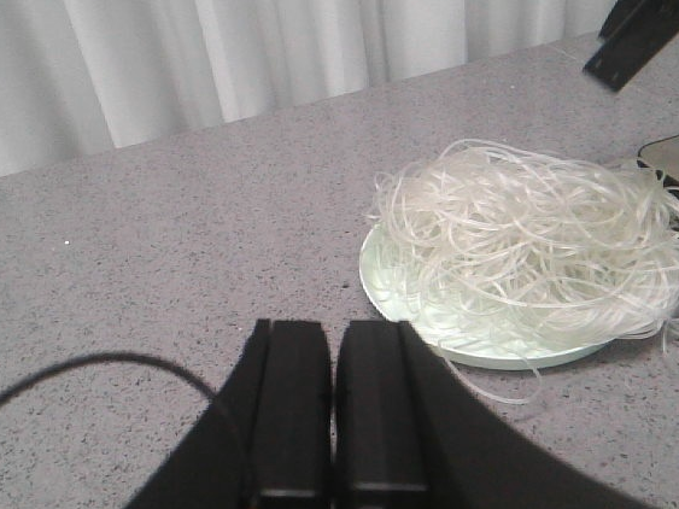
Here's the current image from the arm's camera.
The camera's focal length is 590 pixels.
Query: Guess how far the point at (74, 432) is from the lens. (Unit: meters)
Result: 0.356
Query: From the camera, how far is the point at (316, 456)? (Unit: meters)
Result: 0.081
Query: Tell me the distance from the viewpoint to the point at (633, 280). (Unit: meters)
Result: 0.326
